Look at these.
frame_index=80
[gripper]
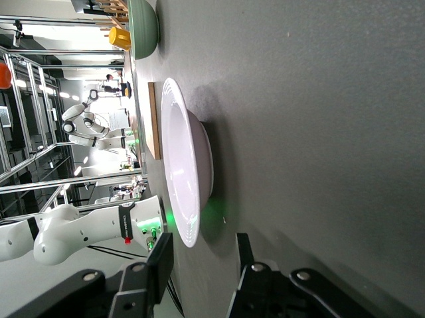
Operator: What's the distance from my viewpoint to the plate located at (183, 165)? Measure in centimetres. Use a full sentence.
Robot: The camera sees the plate located at (183, 165) at a depth of 39 centimetres.
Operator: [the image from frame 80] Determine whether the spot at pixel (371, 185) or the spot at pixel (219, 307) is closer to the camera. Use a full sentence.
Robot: For the spot at pixel (371, 185) versus the spot at pixel (219, 307), closer to the camera is the spot at pixel (371, 185).
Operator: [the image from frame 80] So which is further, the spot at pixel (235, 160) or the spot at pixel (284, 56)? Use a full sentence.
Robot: Of the spot at pixel (235, 160) and the spot at pixel (284, 56), the more distant from the viewpoint is the spot at pixel (235, 160).
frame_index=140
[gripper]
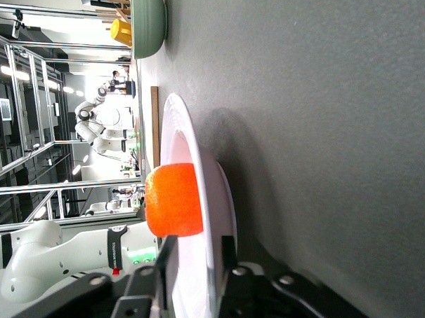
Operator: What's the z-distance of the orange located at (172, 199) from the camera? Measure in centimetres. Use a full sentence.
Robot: Measured from the camera, the orange located at (172, 199) is 21 centimetres away.
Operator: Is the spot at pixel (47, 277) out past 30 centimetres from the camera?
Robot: Yes
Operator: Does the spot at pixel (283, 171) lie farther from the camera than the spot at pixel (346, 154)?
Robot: Yes
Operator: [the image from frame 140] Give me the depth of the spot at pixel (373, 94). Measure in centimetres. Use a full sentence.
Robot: Looking through the camera, the spot at pixel (373, 94) is about 8 centimetres away.
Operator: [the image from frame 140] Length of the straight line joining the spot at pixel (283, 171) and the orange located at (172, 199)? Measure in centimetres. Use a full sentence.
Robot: The vector from the spot at pixel (283, 171) to the orange located at (172, 199) has a length of 11 centimetres.
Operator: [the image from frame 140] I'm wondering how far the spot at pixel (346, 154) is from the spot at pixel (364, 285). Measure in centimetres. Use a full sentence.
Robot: The segment joining the spot at pixel (364, 285) and the spot at pixel (346, 154) has a length of 4 centimetres.
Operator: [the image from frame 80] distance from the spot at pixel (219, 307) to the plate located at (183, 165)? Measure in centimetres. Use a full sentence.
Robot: The distance separating the spot at pixel (219, 307) and the plate located at (183, 165) is roughly 21 centimetres.
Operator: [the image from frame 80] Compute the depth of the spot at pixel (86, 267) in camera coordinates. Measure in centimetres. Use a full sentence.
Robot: The z-distance from the camera to the spot at pixel (86, 267) is 91 centimetres.
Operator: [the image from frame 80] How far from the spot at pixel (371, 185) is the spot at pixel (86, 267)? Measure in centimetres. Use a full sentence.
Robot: Between the spot at pixel (86, 267) and the spot at pixel (371, 185), the distance is 103 centimetres.
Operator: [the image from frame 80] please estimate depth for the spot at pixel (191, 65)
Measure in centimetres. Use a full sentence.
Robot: Measured from the camera, the spot at pixel (191, 65) is 34 centimetres away.
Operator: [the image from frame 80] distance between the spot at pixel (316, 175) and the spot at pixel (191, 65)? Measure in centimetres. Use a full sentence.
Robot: The spot at pixel (316, 175) and the spot at pixel (191, 65) sit about 26 centimetres from each other.
